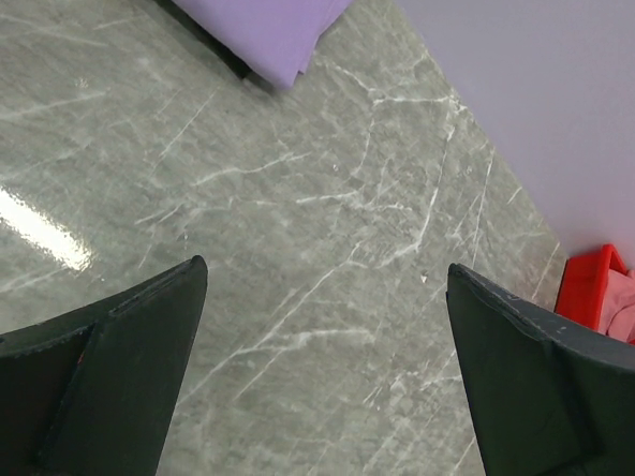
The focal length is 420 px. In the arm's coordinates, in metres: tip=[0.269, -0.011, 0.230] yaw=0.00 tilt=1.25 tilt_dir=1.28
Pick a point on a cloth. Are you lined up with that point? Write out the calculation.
Cloth: at (268, 10)
Where the gripper would land if lowered vertically: (141, 300)
Offset right in the image ≈ 0.053 m
Offset up in the image ≈ 0.248 m
Image right, in the arm's axes = (cos(yaw), sin(yaw)) = (cos(0.00), sin(0.00)) = (1.000, 0.000)
Image up, in the arm's axes = (-sin(yaw), cos(yaw)) = (0.000, 1.000)
Move = offset right * image right + offset up * image up = 0.053 * (1.000, 0.000) + 0.248 * (0.000, 1.000) = (0.053, 0.248) m
Target = tip + move = (0.269, -0.011) + (0.053, 0.248) = (0.322, 0.237) m
Distance to move = sqrt(0.053^2 + 0.248^2) = 0.254 m
Lined up (within 0.02 m)? 0.254 >= 0.02, so no
